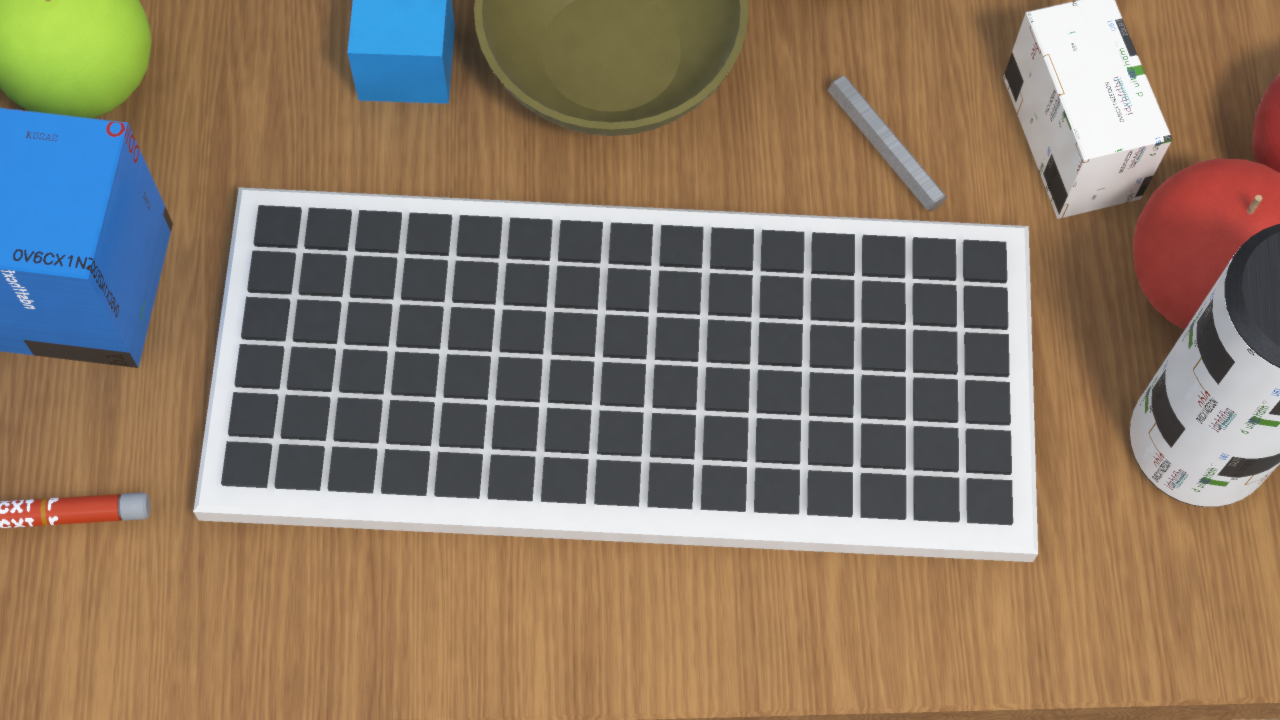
**Estimate the camera's range to the keyboard at pixel 624,375. No need to be exact. Use a full sentence.**
The keyboard at pixel 624,375 is at a depth of 74 centimetres.

**Estimate the distance between the camera and the block at pixel 402,50. No need to be exact. Use a full sentence.**
By my estimate, the block at pixel 402,50 is 77 centimetres from the camera.

**Range to the box at pixel 1085,106? No need to be exact. Use a full sentence.**
The camera's distance to the box at pixel 1085,106 comes out to 75 centimetres.

**How far off is point 396,235 from whoever took this picture? No need to be exact. Tell me briefly.**
The distance from the camera to point 396,235 is 76 centimetres.

**Distance, the block at pixel 402,50 to the box at pixel 1085,106? No need to be exact. Use a full sentence.**
Measured point to point, the block at pixel 402,50 and the box at pixel 1085,106 are 26 centimetres apart.

**How far off is point 841,101 from whoever took this picture? No need to be exact. Tell me briefly.**
The z-distance from the camera to point 841,101 is 80 centimetres.

**How much extra depth does point 186,10 have over point 83,183? No need to be exact. Use a full sentence.**
Point 186,10 is more remote from the camera than point 83,183 by 12 centimetres.

